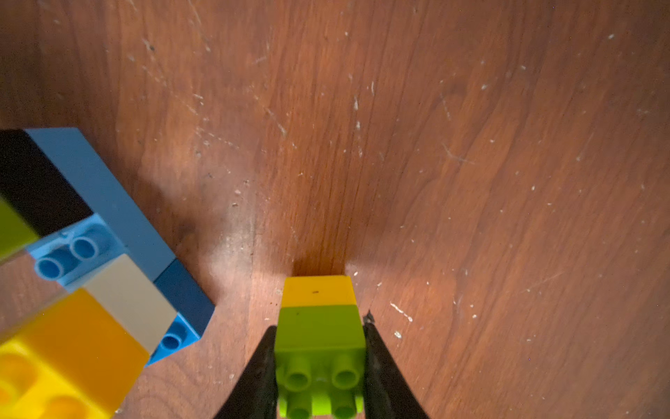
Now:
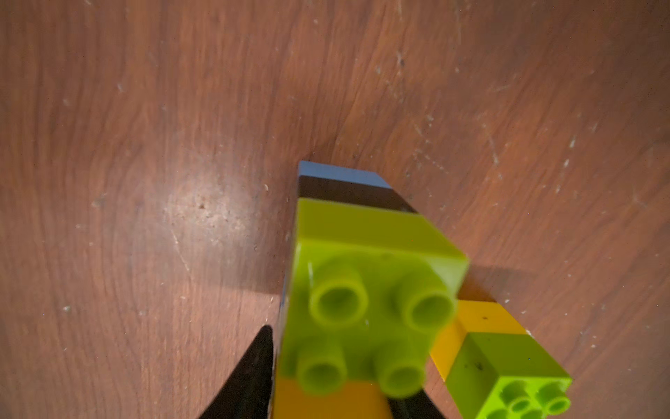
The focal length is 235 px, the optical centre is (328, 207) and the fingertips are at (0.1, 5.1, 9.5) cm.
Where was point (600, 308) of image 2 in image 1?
[464, 273]
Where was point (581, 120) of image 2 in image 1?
[355, 81]
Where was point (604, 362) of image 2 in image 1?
[496, 334]
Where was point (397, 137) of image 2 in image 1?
[174, 118]
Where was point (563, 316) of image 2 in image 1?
[426, 286]
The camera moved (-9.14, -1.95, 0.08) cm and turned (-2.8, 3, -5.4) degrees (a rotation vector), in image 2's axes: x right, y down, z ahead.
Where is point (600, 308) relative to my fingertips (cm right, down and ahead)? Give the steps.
Same point in image 1: (464, 273)
Lens distortion: small
Without the rotation = (464, 273) rotated by (2.8, -3, 5.4) degrees = (440, 271)
Shift in x = 440 − 600 = -160 px
Pixels from centre = 440 − 328 = 112 px
Depth = (focal length × move right − pixels from centre × move ahead) / shift = (235 × (-9.14) − 112 × 0.08) / (-160) = (-2147.9 − 8.96) / (-160) = -2156.86 / (-160) = 13.5 cm
Right of the camera ≈ 15.7 cm
Down from the camera ≈ 5.4 cm
Offset = (right, down, depth) − fingertips = (15.7, 5.4, 13.5) − (0.1, 5.1, 9.5) = (15.6, 0.3, 4.0) cm
If I closed now, would that point be between the fingertips? no
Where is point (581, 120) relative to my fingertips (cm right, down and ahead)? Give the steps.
Same point in image 1: (355, 81)
Lens distortion: small
Without the rotation = (355, 81) rotated by (2.8, -3, 5.4) degrees = (356, 69)
Shift in x = 356 − 581 = -225 px
Pixels from centre = 356 − 328 = 28 px
Depth = (focal length × move right − pixels from centre × move ahead) / shift = (235 × (-9.14) − 28 × 0.08) / (-225) = (-2147.9 − 2.24) / (-225) = -2150.14 / (-225) = 9.6 cm
Right of the camera ≈ 10.4 cm
Down from the camera ≈ -3.3 cm
Offset = (right, down, depth) − fingertips = (10.4, -3.3, 9.6) − (0.1, 5.1, 9.5) = (10.3, -8.4, 0.1) cm
If I closed now, would that point be between the fingertips? no
